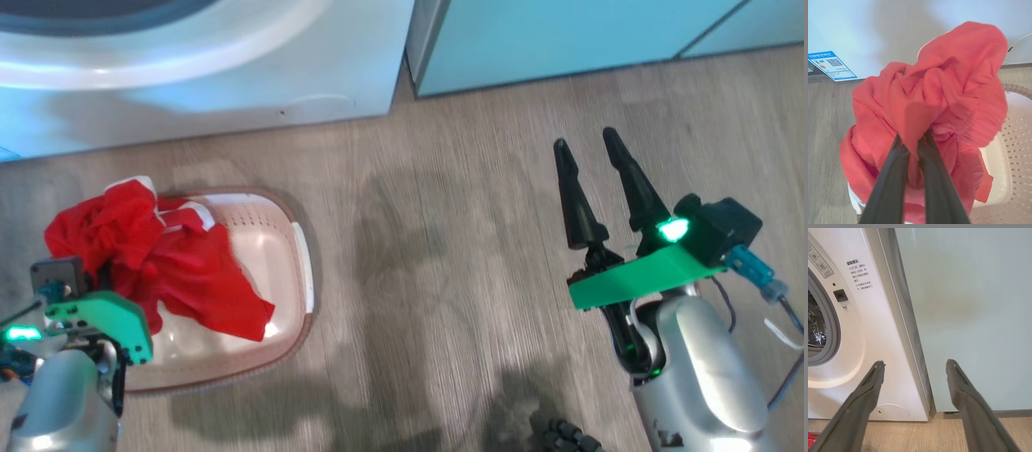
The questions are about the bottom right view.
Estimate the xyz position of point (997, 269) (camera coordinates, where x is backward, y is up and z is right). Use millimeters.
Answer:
(-237, 108, 119)

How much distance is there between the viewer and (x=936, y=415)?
1.842 ft

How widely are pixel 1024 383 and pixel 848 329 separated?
442 millimetres

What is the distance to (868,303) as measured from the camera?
0.274 m

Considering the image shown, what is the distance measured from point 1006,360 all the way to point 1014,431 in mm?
296

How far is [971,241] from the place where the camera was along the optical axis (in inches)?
8.57

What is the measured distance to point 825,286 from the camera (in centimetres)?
28.2

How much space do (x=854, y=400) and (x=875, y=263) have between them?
0.225 meters

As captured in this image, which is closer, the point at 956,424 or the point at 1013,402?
the point at 1013,402

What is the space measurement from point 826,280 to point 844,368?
24.3 cm

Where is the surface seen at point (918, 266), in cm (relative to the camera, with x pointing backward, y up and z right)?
(-24.0, 11.6, -0.4)

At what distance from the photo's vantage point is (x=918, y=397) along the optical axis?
17.24 inches

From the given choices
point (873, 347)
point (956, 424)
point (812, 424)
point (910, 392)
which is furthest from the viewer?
point (812, 424)

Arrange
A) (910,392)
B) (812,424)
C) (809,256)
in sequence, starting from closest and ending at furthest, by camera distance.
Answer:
(809,256)
(910,392)
(812,424)

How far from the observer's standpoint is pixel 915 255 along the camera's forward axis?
0.758 feet

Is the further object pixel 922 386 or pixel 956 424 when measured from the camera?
pixel 956 424

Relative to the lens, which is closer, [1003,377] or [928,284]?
[928,284]

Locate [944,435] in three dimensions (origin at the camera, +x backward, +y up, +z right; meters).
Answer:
(-0.500, -0.316, 0.080)

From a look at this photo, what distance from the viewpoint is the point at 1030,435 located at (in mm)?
460

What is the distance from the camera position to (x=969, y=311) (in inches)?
10.99

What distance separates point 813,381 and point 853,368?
0.175 m

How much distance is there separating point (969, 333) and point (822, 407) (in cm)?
57.6

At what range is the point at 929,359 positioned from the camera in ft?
1.156
